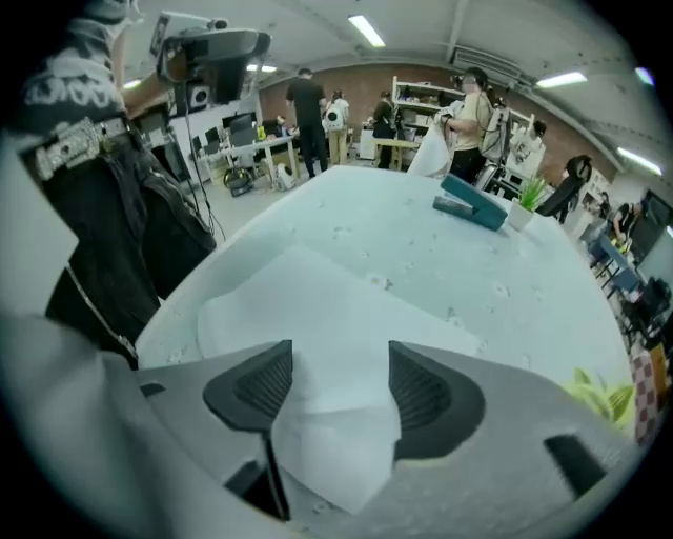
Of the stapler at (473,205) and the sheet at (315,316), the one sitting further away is the stapler.
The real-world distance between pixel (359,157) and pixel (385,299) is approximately 187.6 inches.
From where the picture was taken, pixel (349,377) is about 4.0 inches away.
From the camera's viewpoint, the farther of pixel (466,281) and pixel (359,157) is pixel (359,157).
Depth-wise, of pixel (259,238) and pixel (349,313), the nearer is pixel (349,313).
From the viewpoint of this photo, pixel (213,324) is 5.0 inches away.
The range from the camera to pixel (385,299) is 5.7 inches.
